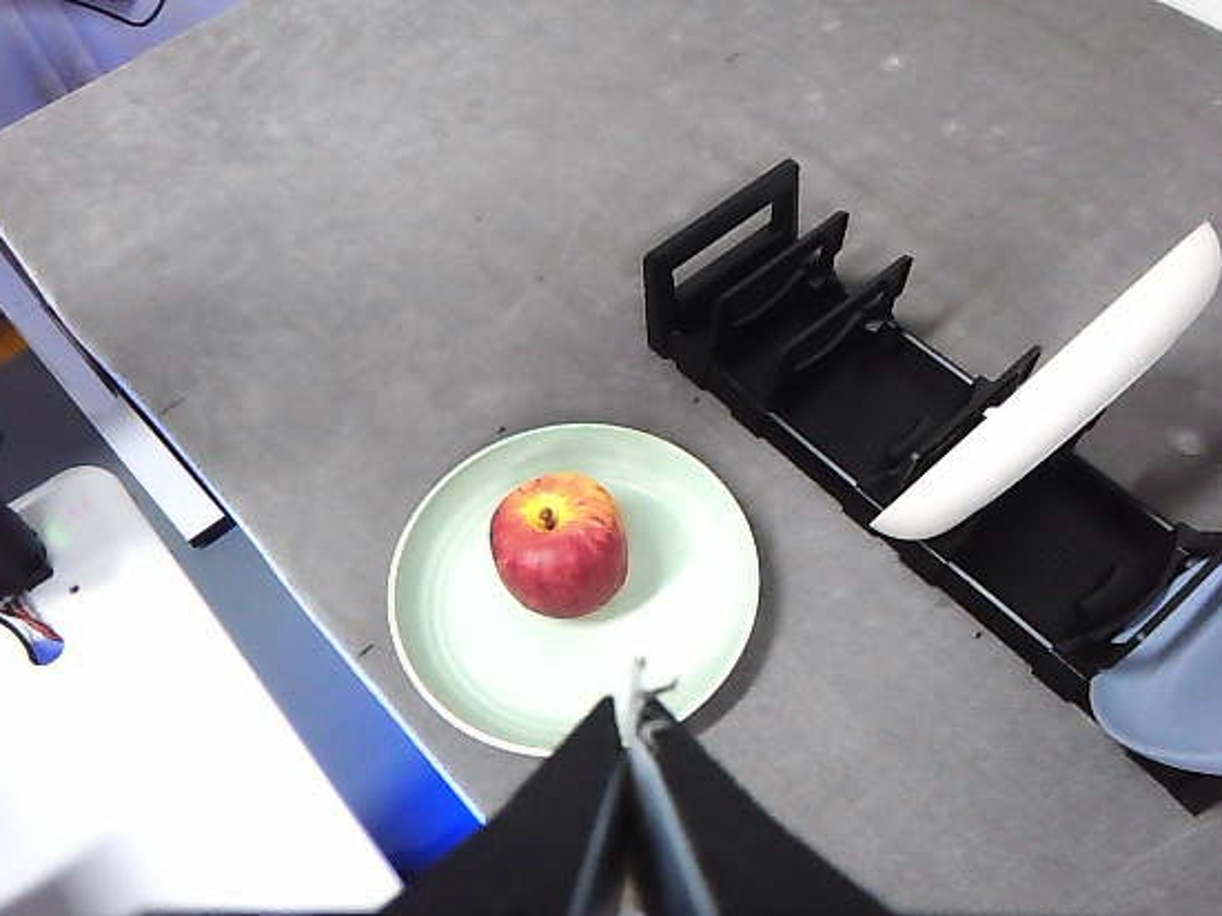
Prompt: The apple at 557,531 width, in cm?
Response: 6.9

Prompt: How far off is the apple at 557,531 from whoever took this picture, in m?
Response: 0.498

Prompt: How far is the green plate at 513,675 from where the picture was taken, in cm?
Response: 52.8

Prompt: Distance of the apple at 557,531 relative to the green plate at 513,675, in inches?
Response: 3.4

